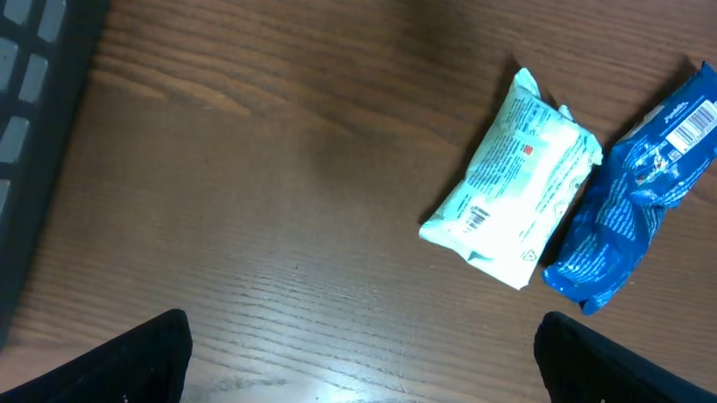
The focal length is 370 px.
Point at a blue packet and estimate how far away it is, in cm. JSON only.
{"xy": [663, 155], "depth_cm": 24.3}
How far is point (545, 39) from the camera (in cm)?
26.9
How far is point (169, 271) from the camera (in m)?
0.257
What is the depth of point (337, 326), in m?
0.261
